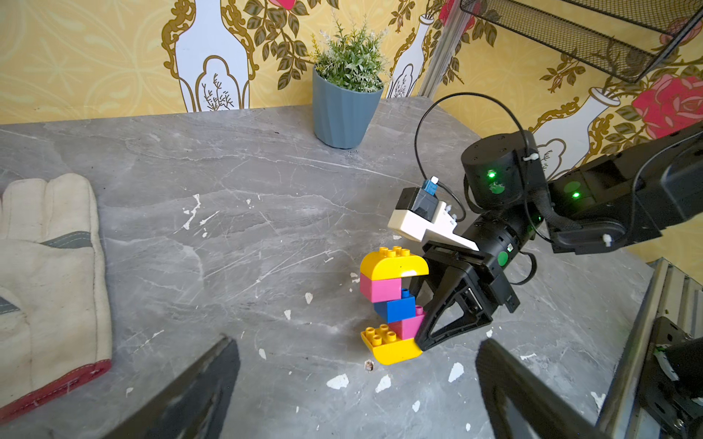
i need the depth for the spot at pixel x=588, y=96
Roughly 58.1 centimeters.
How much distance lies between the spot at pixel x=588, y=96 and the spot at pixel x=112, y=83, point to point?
Roughly 97.0 centimeters.
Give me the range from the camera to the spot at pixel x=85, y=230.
Roughly 27.1 centimeters.
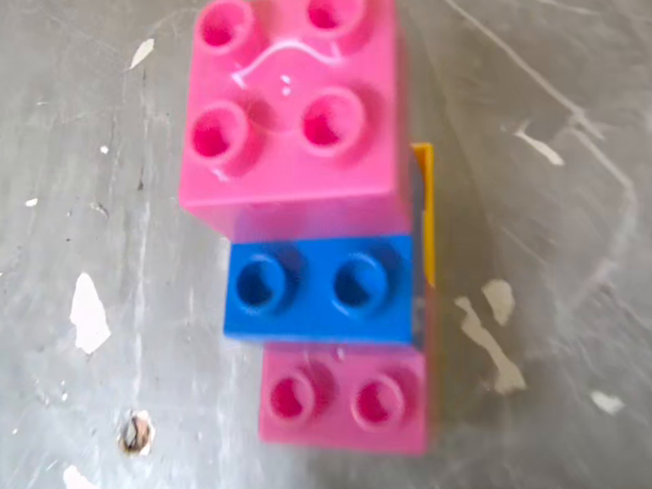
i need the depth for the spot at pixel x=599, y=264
Roughly 13.8 centimeters.
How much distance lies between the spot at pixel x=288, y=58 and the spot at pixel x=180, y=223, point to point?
Roughly 9.6 centimeters.
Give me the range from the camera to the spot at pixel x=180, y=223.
Roughly 16.7 centimeters.
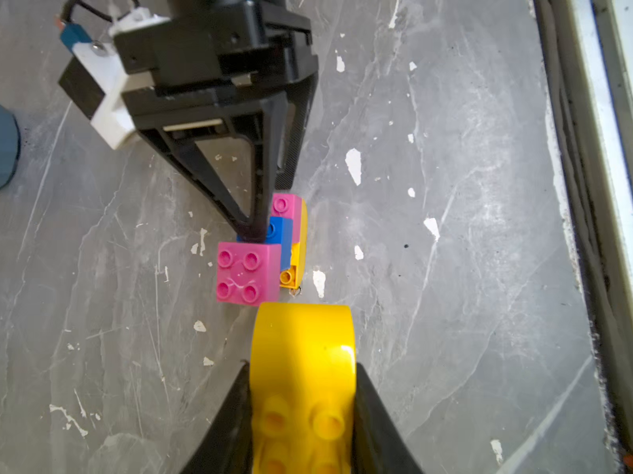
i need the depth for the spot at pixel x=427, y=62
Roughly 19.7 centimeters.
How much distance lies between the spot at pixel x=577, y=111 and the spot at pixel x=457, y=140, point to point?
Roughly 6.8 centimeters.
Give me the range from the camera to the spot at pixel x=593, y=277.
Roughly 17.8 centimeters.
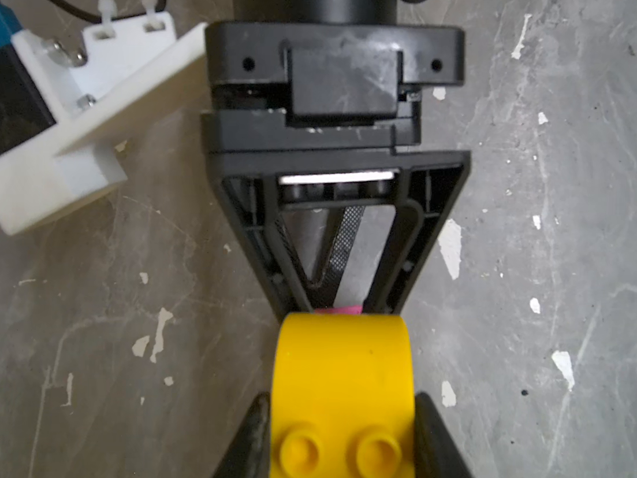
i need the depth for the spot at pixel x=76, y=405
Roughly 20.0 centimeters.
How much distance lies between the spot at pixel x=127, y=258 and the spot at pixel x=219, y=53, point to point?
Roughly 14.4 centimeters.
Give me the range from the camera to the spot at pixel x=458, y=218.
Roughly 19.0 centimeters.
